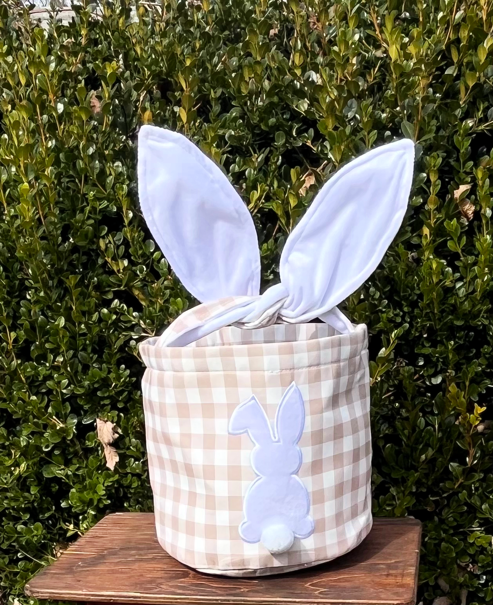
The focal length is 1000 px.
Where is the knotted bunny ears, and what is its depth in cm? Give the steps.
Location: (232, 236)
Opposite edges: (145, 217), (391, 239)
Apparent size = sqrt((391 - 145)^2 + (239 - 217)^2) = 247 px
True size ≈ 25.2 cm
Depth = focal length * true size / apparent size = 1000 * 25.2 / 247 = 102.0 cm
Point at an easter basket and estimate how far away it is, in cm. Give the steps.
Location: (262, 365)
Opposite edges: (223, 174), (253, 573)
Apparent size = sqrt((253 - 223)^2 + (573 - 174)^2) = 400 px
True size ≈ 40.1 cm
Depth = focal length * true size / apparent size = 1000 * 40.1 / 400 = 100.2 cm
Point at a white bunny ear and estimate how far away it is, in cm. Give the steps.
Location: (347, 230)
Opposite edges: (287, 319), (408, 139)
Apparent size = sqrt((408 - 287)^2 + (319 - 139)^2) = 217 px
True size ≈ 21.9 cm
Depth = focal length * true size / apparent size = 1000 * 21.9 / 217 = 100.9 cm
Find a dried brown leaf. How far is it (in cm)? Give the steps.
Location: (107, 440)
Opposite edges: (102, 420), (113, 469)
Apparent size = sqrt((113 - 102)^2 + (469 - 420)^2) = 50 px
True size ≈ 6.7 cm
Depth = focal length * true size / apparent size = 1000 * 6.7 / 50 = 134.0 cm
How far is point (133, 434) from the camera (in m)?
1.34
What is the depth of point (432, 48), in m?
1.26
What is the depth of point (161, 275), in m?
1.34
